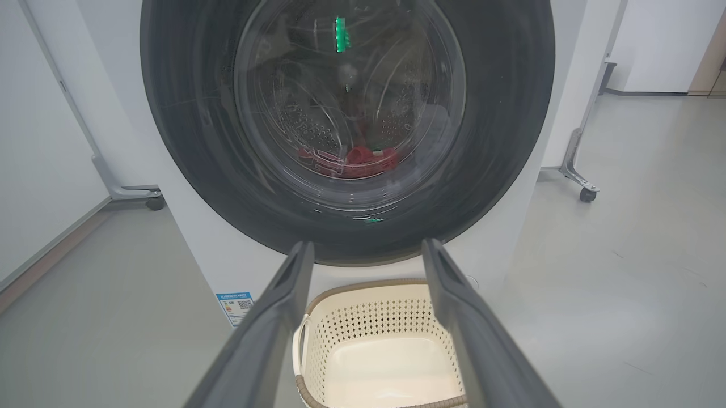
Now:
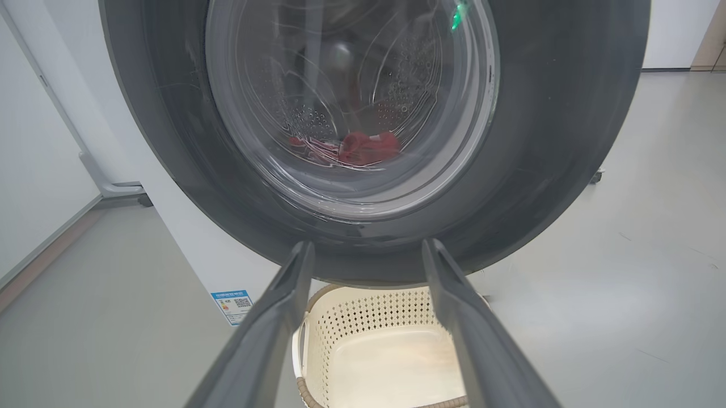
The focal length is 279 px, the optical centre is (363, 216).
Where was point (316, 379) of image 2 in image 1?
[314, 380]
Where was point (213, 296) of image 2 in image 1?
[218, 297]
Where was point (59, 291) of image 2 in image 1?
[66, 288]
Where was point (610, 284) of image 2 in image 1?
[601, 299]
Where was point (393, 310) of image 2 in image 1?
[390, 317]
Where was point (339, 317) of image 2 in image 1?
[337, 322]
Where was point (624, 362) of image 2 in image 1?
[612, 374]
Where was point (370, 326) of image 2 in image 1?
[367, 332]
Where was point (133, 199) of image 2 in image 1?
[141, 203]
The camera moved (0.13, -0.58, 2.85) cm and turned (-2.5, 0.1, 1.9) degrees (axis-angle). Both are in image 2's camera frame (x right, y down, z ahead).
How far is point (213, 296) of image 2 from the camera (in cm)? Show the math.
Match in image 1: (218, 297)
Lens distortion: small
Corrected for the turn = (218, 297) rotated by (2.5, -0.1, -1.9) degrees = (222, 289)
Disparity in x = 222 - 213 = 9 px, too small to triangulate
Estimated depth ≈ 50.2 cm
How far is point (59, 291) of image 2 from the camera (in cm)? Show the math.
Match in image 1: (66, 288)
Lens distortion: too large to triangulate
Estimated depth ≈ 68.9 cm
